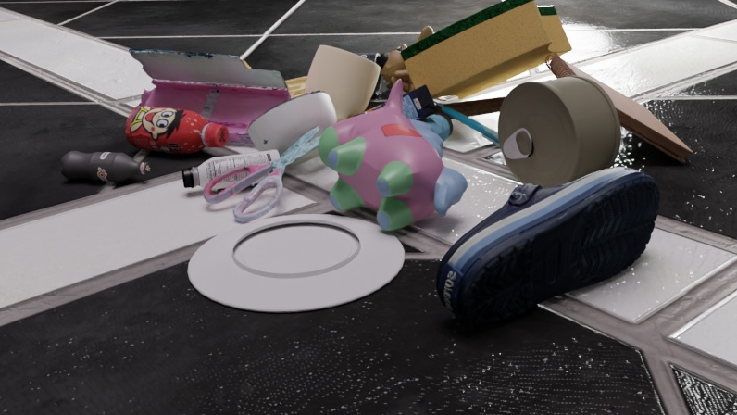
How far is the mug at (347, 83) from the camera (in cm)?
125.1
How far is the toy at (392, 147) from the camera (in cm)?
94.3
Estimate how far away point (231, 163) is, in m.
0.988
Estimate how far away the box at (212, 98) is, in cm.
117.4
